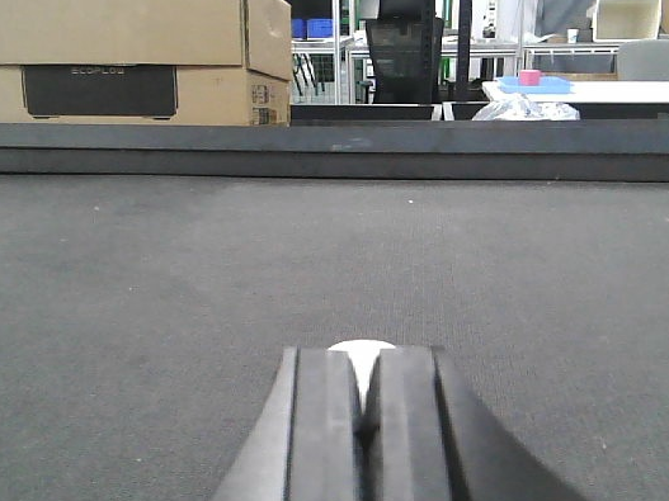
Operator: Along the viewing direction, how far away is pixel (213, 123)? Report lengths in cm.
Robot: Approx. 100.4 centimetres.
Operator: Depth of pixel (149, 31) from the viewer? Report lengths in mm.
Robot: Approx. 948 millimetres.
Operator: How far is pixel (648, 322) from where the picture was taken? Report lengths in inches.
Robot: Approx. 19.6 inches.
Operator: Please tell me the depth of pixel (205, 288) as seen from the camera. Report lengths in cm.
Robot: Approx. 59.4 centimetres.
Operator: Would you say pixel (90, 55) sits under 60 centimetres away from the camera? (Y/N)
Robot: N.
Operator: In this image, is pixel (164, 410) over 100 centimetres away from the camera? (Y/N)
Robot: N.
